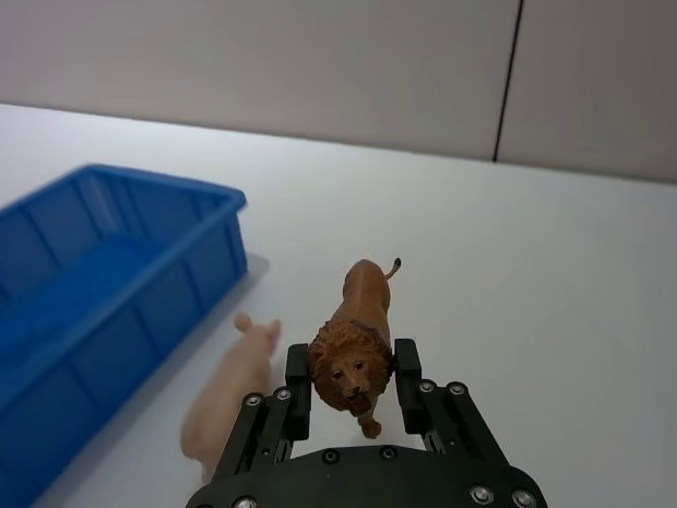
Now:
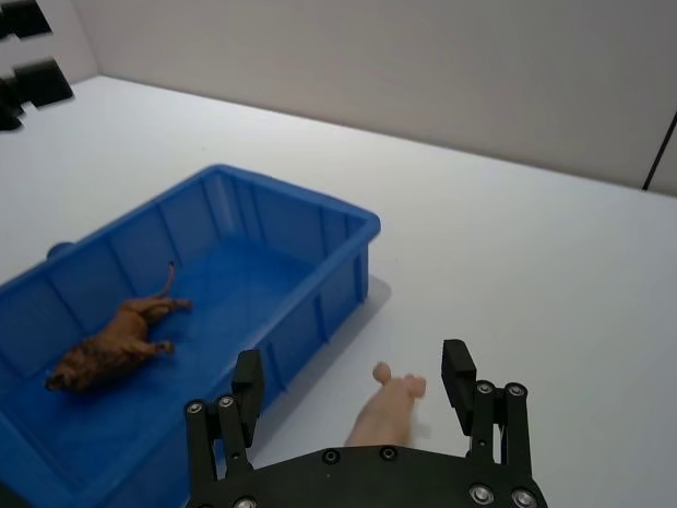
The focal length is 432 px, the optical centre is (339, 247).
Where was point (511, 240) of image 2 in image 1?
[380, 211]
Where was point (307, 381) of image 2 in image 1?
[187, 351]
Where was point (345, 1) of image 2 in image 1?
[213, 12]
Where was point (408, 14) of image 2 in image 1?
[272, 21]
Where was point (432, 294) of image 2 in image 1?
[308, 262]
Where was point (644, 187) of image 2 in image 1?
[494, 159]
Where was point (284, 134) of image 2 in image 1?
[170, 143]
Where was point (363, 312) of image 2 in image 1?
[243, 286]
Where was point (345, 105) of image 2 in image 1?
[229, 111]
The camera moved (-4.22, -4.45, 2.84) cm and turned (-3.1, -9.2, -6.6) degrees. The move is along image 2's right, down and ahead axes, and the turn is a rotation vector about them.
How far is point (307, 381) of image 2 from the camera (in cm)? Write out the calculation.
Match in image 1: (187, 351)
Lens distortion: small
Corrected for the turn = (187, 351) rotated by (3.1, 9.2, 6.6) degrees = (254, 309)
Shift in y = 309 - 381 = -72 px
Pixels from centre = 309 - 247 = 62 px
Depth = (focal length * move down - pixels from centre * move ahead) / shift = (432 * (-4.45) - 62 * 2.84) / (-72) = (-1922.4 - 176.08) / (-72) = -2098.48 / (-72) = 29.1 cm
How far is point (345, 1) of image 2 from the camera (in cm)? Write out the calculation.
Match in image 1: (213, 12)
Lens distortion: small
Corrected for the turn = (213, 12) rotated by (3.1, 9.2, 6.6) degrees = (311, -21)
Shift in x = 311 - 345 = -34 px
Pixels from centre = 311 - 339 = -28 px
Depth = (focal length * move right - pixels from centre * move ahead) / shift = (432 * (-4.22) - (-28) * 2.84) / (-34) = (-1823.04 - (-79.52)) / (-34) = -1743.52 / (-34) = 51.3 cm
